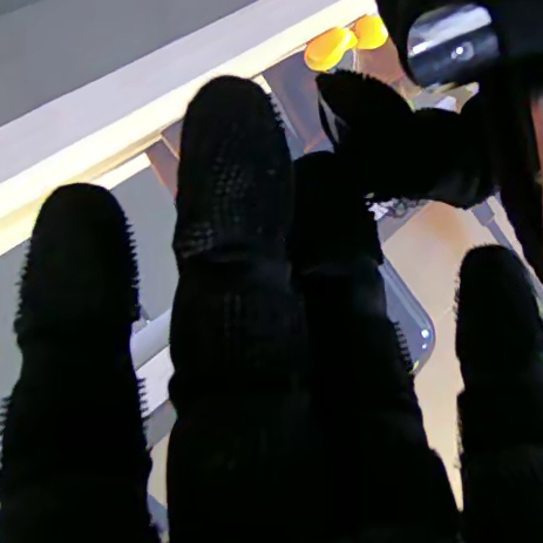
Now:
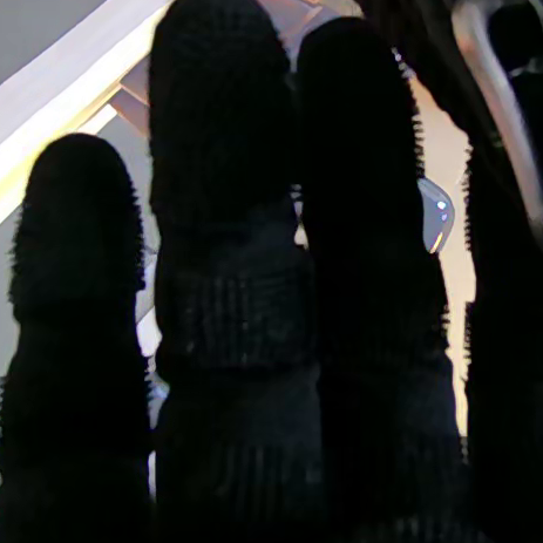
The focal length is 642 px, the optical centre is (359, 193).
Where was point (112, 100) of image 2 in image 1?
[148, 149]
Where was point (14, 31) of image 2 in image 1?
[72, 50]
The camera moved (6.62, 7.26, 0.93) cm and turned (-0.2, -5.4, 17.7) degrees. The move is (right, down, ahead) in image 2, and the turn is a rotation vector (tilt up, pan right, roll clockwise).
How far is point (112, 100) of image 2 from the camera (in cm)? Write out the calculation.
Same point in image 1: (148, 149)
Lens distortion: small
Corrected for the turn = (148, 149) rotated by (0.2, 5.4, -17.7) degrees = (209, 203)
Parallax in y = 203 - 100 = 103 px
Pixels from centre = 203 - 193 = 10 px
Depth = (focal length · move down - pixels from centre · move ahead) / parallax = (642 · 7.26 - 10 · 0.93) / 103 = (4660.92 - 9.3) / 103 = 4651.62 / 103 = 45.2 cm
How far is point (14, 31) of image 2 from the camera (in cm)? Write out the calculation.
Same point in image 1: (72, 50)
Lens distortion: small
Corrected for the turn = (72, 50) rotated by (0.2, 5.4, -17.7) degrees = (112, 135)
Parallax in y = 135 - 31 = 104 px
Pixels from centre = 135 - 193 = -58 px
Depth = (focal length · move down - pixels from centre · move ahead) / parallax = (642 · 7.26 - (-58) · 0.93) / 104 = (4660.92 - (-53.94)) / 104 = 4714.86 / 104 = 45.3 cm
